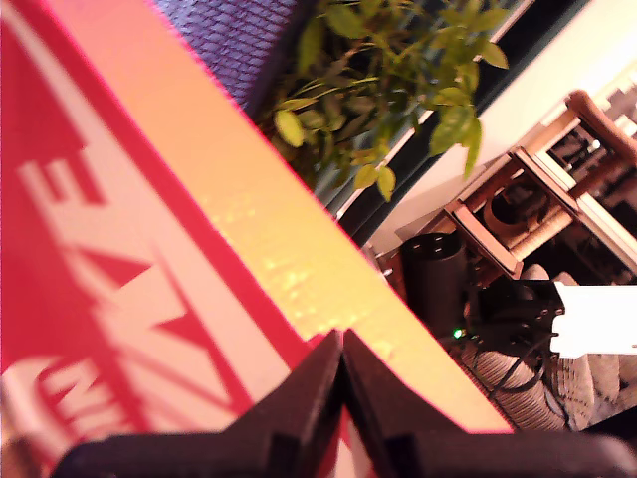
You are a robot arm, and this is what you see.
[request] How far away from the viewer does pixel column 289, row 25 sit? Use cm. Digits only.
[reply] 50.3
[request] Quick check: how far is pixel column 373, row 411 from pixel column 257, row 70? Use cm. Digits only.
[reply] 50.9
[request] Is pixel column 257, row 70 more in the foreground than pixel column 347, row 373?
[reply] Nope
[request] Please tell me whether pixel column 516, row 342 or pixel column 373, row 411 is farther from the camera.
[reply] pixel column 516, row 342
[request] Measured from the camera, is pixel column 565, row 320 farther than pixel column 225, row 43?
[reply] Nope
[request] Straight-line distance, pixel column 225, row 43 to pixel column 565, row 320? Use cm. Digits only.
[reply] 42.3
